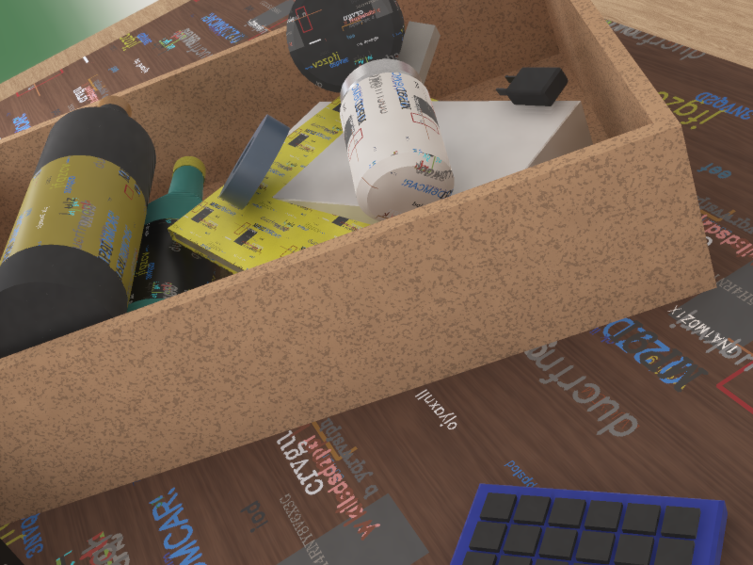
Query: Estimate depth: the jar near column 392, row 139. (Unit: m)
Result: 0.629 meters
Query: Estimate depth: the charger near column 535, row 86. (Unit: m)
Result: 0.710 meters
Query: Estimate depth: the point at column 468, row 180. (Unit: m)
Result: 0.681 meters
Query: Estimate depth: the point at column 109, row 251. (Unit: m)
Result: 0.668 meters
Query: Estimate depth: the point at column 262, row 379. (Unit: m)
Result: 0.641 meters
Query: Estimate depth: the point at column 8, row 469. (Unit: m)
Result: 0.670 meters
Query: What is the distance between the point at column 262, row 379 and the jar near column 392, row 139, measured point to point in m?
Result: 0.173 meters
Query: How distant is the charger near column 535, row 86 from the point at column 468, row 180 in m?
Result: 0.091 meters
